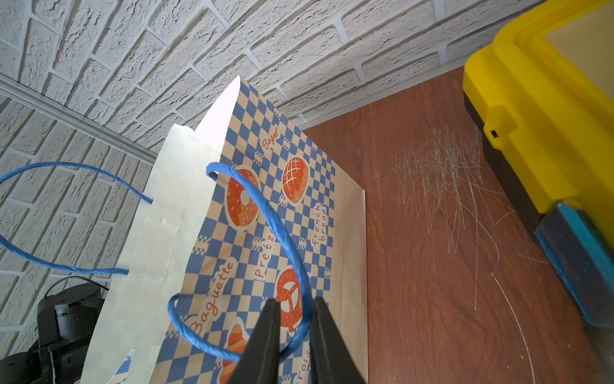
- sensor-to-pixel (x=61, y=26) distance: 422 millimeters
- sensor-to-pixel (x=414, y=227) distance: 319 millimeters
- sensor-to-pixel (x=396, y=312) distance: 293 millimeters
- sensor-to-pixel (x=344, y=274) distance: 286 millimeters
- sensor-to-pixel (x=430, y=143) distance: 350 millimeters
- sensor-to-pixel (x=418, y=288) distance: 288 millimeters
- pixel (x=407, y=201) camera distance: 338 millimeters
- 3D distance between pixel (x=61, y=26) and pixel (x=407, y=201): 715 millimeters
